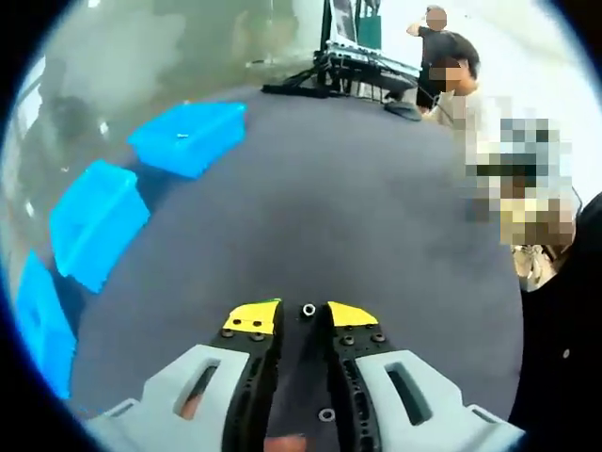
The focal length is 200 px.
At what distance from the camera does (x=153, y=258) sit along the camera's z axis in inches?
5.22

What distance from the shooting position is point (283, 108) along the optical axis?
0.362 m

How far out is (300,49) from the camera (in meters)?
0.697

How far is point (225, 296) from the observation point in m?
0.122

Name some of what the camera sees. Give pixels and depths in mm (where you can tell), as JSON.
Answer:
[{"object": "dark bench", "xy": [376, 207], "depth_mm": 186}, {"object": "small nut", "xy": [308, 309], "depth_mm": 120}, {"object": "washer", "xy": [325, 414]}]

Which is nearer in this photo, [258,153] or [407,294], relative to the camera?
[407,294]

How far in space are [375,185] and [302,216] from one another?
0.303 ft

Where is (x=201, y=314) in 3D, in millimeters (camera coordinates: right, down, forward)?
(-72, 66, 110)

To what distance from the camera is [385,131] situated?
0.318m

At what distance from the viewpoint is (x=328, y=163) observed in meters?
0.231

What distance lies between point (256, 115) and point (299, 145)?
0.493ft

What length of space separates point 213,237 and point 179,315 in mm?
71

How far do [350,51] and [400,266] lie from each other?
21.06 inches

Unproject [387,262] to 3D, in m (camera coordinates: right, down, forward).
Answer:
(0.063, 0.035, 0.147)

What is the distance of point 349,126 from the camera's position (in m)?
0.314

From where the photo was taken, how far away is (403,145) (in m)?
0.287

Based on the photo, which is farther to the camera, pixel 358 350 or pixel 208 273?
pixel 208 273

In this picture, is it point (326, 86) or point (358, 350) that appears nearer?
point (358, 350)
